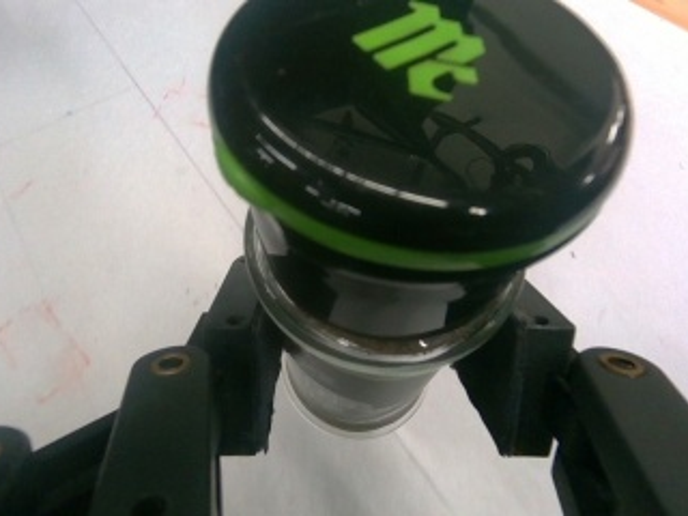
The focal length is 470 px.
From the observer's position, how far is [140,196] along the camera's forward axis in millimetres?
233

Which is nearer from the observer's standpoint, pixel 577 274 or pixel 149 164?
pixel 577 274

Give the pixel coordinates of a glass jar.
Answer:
(396, 216)

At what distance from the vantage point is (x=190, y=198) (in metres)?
0.232

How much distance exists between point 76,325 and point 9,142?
0.130 meters

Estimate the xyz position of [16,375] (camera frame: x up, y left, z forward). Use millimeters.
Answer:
(-49, 136, 186)

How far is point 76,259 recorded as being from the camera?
0.215 m

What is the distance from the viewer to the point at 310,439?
17.5 cm

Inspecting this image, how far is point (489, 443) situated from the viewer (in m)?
0.175

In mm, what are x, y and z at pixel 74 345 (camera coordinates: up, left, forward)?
(-37, 115, 193)

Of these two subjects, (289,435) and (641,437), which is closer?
(641,437)

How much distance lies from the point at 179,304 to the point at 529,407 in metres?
0.164

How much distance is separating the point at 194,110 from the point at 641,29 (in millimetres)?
279

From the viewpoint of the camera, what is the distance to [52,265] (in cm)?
21.3

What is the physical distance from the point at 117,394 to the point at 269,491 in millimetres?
73

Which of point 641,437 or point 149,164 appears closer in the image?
point 641,437

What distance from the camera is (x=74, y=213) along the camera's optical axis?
0.747ft

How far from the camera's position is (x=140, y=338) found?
0.195m
